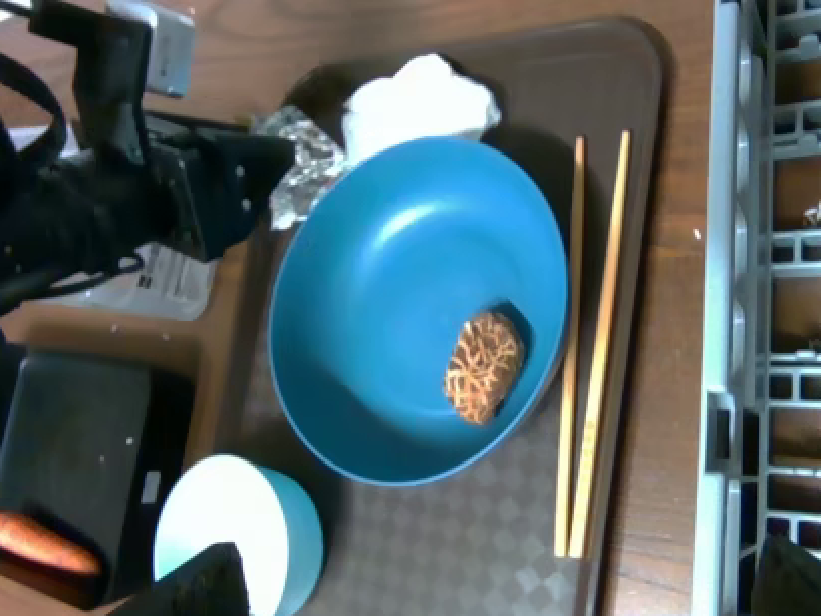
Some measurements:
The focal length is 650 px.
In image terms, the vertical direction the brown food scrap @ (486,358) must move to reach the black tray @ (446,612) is down.
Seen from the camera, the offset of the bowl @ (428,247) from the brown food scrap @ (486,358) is 4.0 centimeters left, 7.2 centimeters up and 5.9 centimeters forward.
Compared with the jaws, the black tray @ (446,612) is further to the left in the image.
